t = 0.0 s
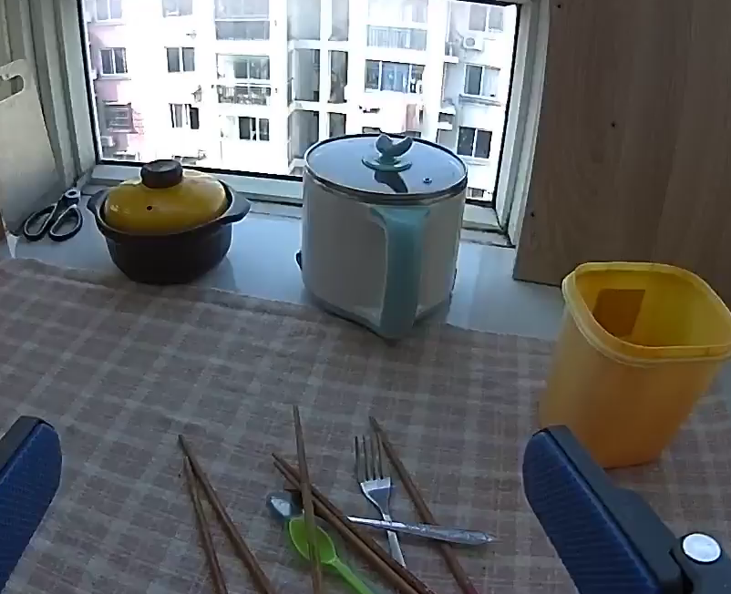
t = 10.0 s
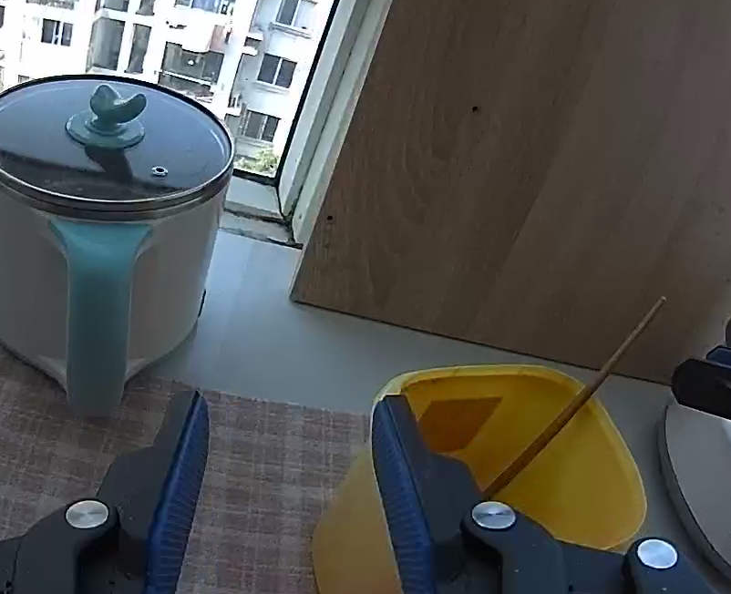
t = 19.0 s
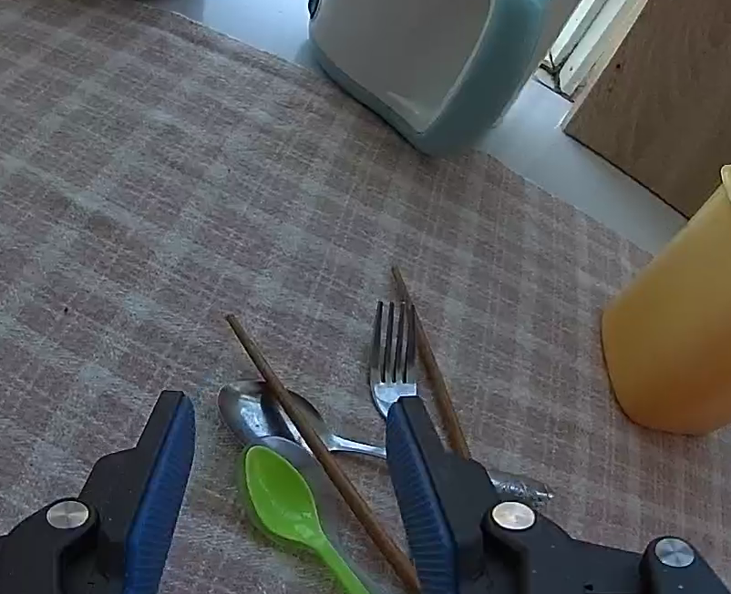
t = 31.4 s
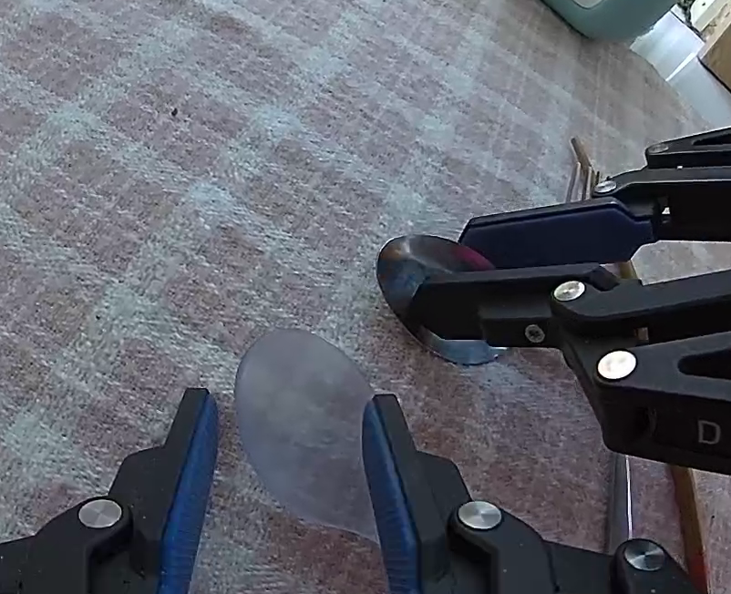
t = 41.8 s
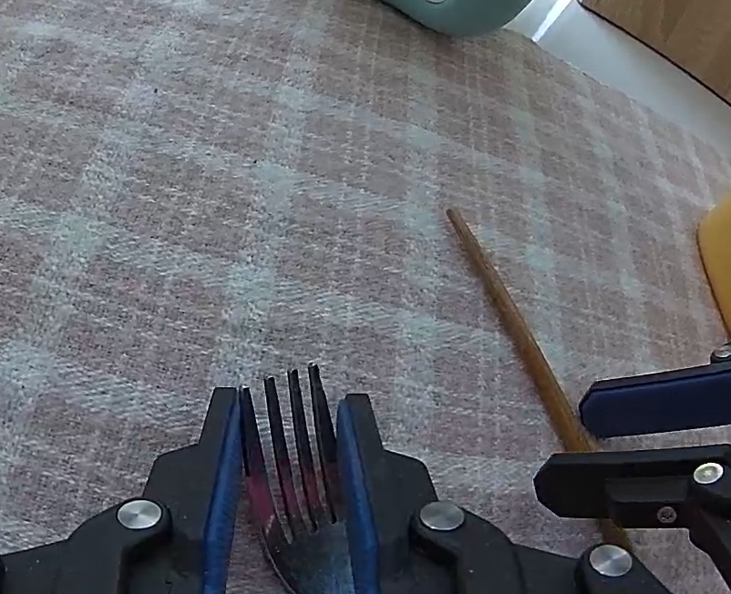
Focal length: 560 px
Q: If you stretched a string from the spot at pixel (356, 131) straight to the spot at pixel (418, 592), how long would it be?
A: roughly 15.3cm
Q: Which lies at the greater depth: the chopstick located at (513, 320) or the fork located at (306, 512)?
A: the chopstick
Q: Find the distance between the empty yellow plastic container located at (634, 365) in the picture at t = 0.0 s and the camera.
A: roughly 35.2cm
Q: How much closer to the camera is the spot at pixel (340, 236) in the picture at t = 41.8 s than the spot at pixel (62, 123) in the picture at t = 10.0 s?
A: 12.8cm
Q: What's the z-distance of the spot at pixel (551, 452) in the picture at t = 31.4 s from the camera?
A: roughly 15.8cm
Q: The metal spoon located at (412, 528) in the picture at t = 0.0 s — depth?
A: roughly 38.2cm
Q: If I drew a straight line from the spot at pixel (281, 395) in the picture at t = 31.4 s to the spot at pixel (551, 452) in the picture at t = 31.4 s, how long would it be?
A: roughly 8.3cm
